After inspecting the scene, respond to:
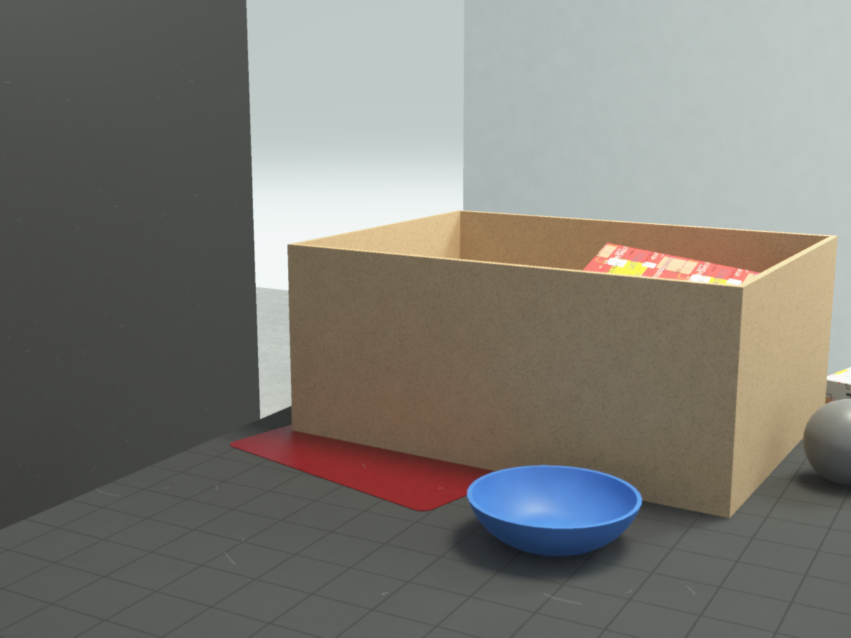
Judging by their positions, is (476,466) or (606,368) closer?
(606,368)

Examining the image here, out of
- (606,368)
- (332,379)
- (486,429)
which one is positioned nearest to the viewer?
(606,368)

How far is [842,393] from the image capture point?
3.555ft

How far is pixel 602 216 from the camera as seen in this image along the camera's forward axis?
208.45 inches

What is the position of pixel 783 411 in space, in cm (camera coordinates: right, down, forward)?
(29.4, 7.6, 92.4)

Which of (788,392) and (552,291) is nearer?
(552,291)

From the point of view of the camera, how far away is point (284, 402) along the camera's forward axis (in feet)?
14.56

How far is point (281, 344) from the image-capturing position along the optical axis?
5.41 m

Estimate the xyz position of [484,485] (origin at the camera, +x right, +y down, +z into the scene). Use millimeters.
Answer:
(42, 118, 802)

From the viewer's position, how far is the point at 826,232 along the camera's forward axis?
13.726 feet

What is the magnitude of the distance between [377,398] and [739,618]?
1.277 feet

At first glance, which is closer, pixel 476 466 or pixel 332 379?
pixel 476 466

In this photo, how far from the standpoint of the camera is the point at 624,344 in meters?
0.83

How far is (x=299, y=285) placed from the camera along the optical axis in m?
0.99

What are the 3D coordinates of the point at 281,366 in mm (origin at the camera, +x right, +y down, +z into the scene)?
(-638, 212, 4982)

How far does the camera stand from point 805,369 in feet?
3.21

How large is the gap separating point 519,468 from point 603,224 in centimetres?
39.6

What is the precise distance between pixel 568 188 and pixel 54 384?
443.5 cm

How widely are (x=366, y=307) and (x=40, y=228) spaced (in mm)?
463

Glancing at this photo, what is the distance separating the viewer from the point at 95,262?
1.30m

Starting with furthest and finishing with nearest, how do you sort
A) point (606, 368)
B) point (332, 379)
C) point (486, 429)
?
point (332, 379) → point (486, 429) → point (606, 368)

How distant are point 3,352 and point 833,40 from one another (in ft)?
11.83

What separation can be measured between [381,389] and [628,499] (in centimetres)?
26.0
